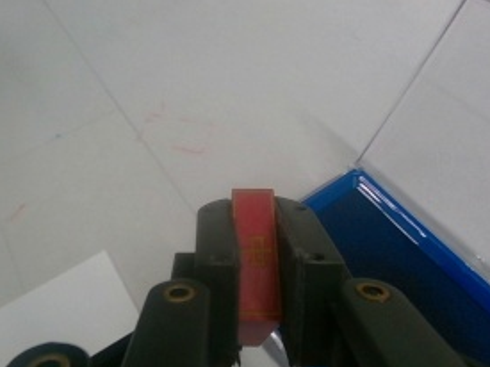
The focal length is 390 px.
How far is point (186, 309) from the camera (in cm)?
6.8
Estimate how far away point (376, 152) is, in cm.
21.6
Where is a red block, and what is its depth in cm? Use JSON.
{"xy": [252, 202], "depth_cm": 11.0}
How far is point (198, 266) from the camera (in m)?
0.078
